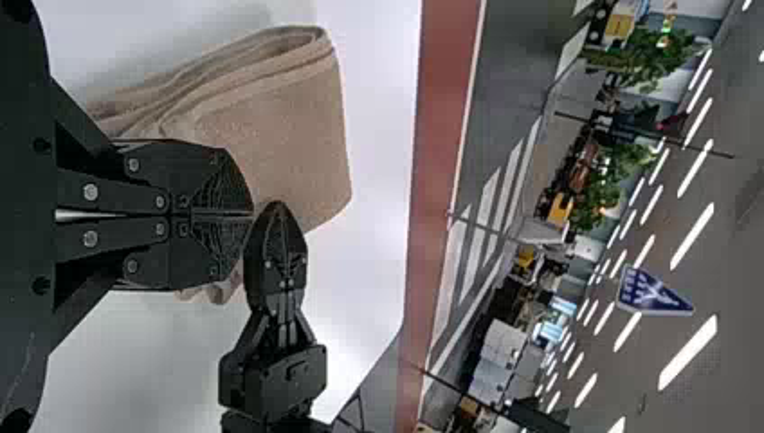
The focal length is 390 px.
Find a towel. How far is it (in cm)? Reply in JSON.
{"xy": [251, 100], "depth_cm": 29.0}
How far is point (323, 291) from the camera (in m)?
0.56
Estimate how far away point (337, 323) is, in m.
0.64
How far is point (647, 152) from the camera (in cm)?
1127.3
